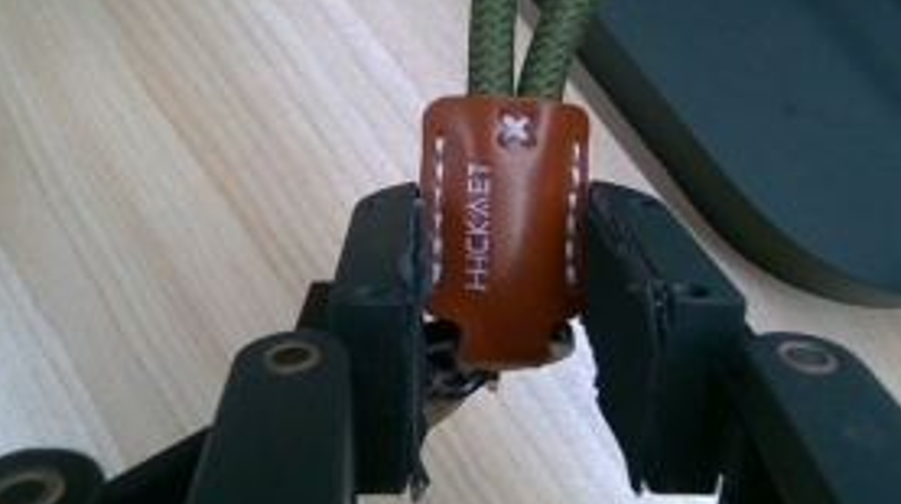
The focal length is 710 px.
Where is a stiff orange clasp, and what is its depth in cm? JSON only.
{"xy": [505, 144], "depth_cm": 9.6}
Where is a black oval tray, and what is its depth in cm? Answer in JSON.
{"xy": [860, 50], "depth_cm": 25.3}
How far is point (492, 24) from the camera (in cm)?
9.7
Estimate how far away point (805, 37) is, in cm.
25.4
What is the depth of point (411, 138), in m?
0.239
